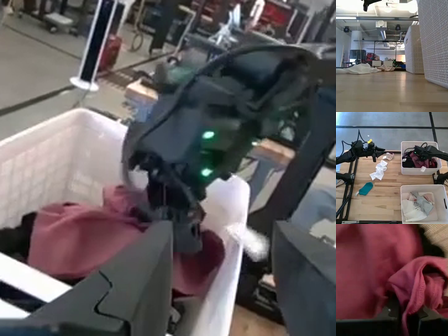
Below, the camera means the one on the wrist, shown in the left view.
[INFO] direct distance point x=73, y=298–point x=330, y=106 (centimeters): 59.0
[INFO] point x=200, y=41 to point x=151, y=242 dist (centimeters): 307.8
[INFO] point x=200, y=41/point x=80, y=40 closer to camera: point x=200, y=41
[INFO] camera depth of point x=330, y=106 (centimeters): 58.3
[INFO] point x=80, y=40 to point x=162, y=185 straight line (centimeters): 560.7
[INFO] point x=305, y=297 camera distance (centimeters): 8.1
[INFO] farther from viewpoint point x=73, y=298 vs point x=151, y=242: point x=151, y=242
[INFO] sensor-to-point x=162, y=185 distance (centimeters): 40.9
